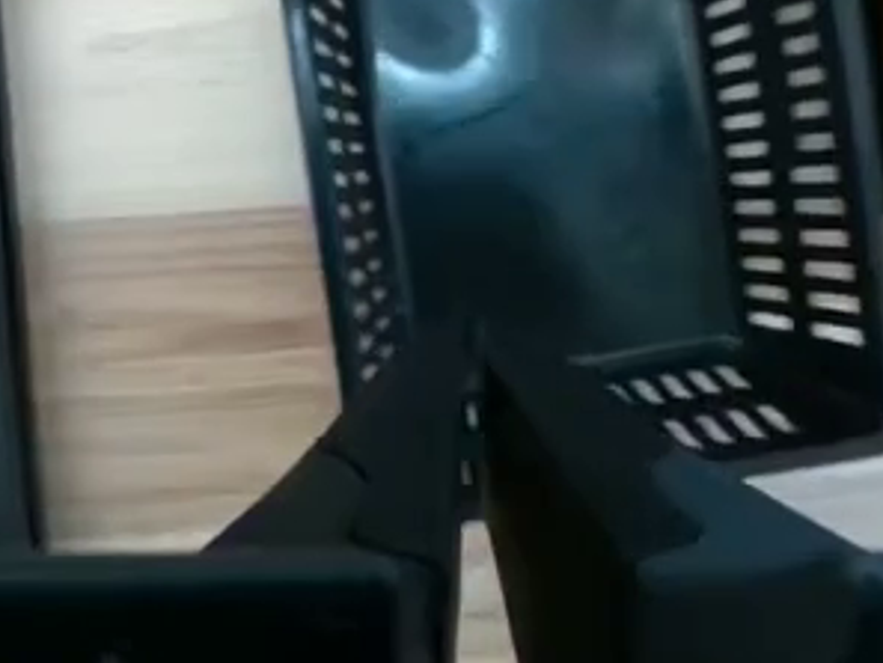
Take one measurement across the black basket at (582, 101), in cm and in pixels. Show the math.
Physical size ≈ 11.5 cm
Opposite edges: (305, 141), (864, 61)
Size in the image = √((864 − 305)² + (141 − 61)²) = 565 px
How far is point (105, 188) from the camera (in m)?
0.245
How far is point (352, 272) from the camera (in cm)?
19.8
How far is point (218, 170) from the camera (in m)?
0.245
